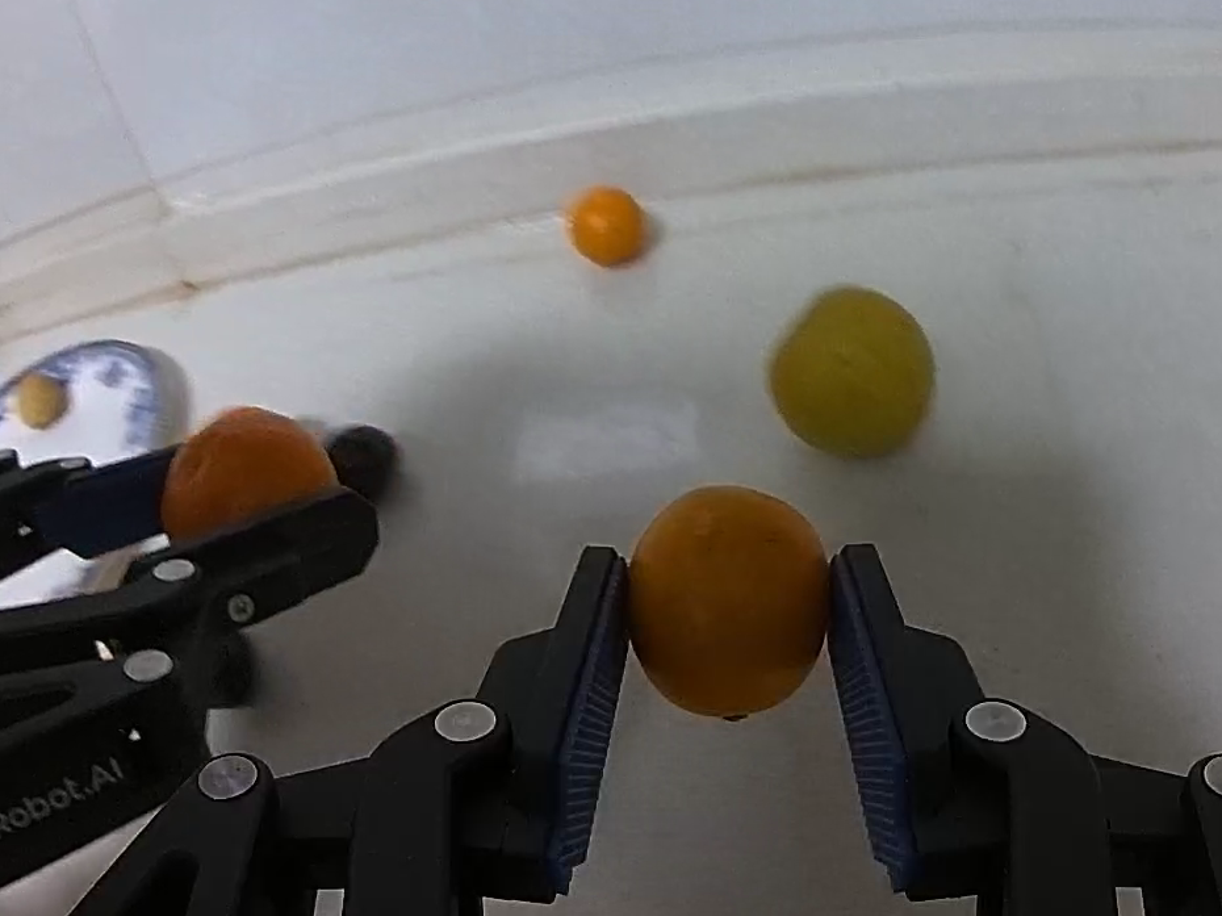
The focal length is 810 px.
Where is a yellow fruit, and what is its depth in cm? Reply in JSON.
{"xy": [849, 375], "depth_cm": 21.9}
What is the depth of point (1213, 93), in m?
0.336
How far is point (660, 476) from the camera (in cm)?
25.2
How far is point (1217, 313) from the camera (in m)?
0.271
